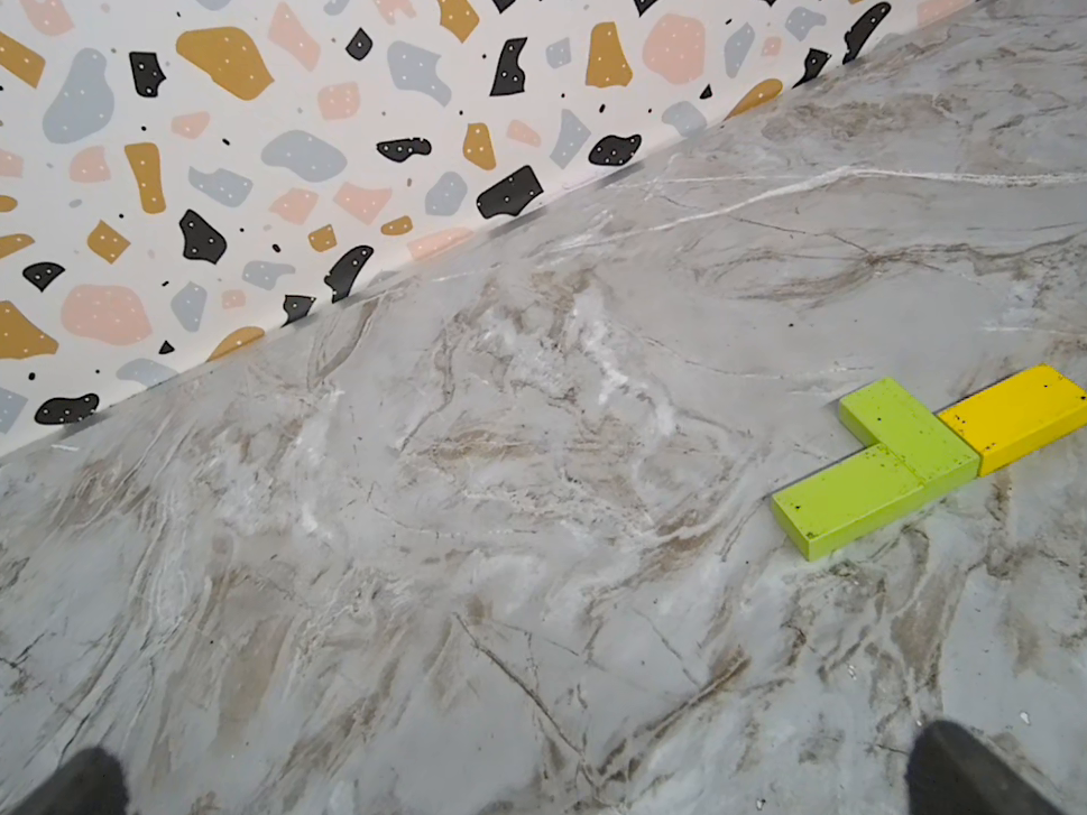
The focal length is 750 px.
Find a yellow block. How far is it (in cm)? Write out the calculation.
Position in the image: (1016, 416)
Endpoints: (966, 442), (1077, 385)
Size in the image = sqrt((1077 - 966)^2 + (442 - 385)^2) = 125 px
True size: about 6.1 cm
Depth = focal length * true size / size in the image = 750 * 6.1 / 125 = 36.6 cm
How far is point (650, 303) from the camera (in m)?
0.496
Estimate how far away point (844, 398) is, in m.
0.386
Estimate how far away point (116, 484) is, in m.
0.510
